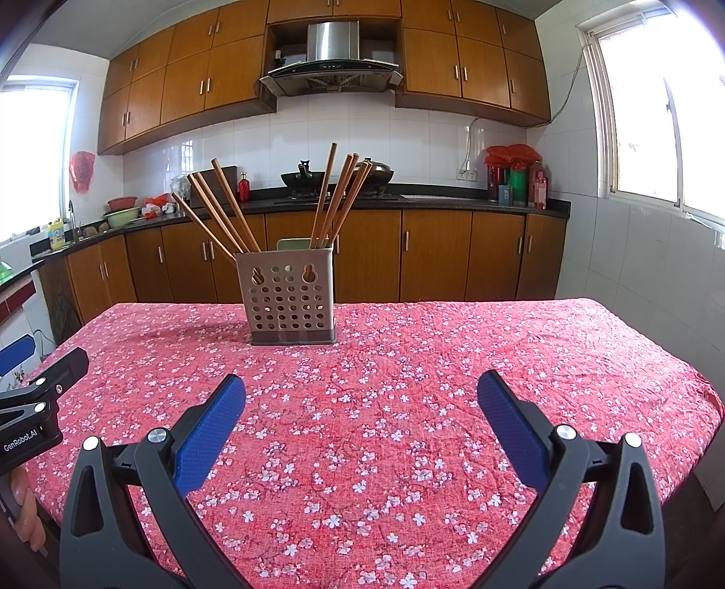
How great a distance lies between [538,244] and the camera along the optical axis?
157.0 centimetres

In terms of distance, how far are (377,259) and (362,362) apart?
127.2 cm

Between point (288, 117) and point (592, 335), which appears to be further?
point (288, 117)

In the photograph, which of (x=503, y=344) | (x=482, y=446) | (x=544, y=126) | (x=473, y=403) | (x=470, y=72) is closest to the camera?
(x=482, y=446)

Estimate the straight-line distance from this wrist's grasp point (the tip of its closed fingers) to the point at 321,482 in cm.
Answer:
14.6

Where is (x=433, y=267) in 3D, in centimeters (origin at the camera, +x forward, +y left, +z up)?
(162.8, -42.5, 16.4)

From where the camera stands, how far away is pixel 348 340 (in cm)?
42.6

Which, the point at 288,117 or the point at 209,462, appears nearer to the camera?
the point at 209,462

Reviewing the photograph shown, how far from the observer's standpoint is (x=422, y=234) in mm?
1553

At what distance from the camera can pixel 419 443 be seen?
0.239 metres

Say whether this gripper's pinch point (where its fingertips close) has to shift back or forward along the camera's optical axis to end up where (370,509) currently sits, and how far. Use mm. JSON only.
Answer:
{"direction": "forward", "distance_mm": 45}

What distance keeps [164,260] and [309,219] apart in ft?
3.478

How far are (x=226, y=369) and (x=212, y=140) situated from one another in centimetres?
224.4

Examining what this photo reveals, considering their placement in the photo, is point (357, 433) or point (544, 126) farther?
point (544, 126)

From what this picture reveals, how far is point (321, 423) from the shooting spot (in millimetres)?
265

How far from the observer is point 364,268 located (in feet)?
5.321

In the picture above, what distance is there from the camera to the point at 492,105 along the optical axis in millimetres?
1446

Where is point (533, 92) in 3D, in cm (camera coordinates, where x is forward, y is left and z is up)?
(135.5, -126.2, 148.9)

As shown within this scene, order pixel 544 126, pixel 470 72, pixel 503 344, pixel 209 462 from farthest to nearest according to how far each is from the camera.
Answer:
pixel 544 126 > pixel 470 72 > pixel 503 344 > pixel 209 462

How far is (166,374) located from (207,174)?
2.083 m

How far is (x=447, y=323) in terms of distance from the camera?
473 millimetres

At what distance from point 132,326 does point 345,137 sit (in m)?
1.912

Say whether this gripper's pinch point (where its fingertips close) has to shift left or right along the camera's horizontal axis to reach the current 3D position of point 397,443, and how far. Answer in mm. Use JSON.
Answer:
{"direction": "right", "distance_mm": 33}

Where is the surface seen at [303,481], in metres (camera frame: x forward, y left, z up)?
(0.198, 0.050, -0.160)

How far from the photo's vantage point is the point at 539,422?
0.069m

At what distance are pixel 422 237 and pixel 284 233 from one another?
78.9 cm

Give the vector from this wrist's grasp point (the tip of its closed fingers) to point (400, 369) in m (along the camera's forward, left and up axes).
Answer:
(0.226, -0.050, -0.061)
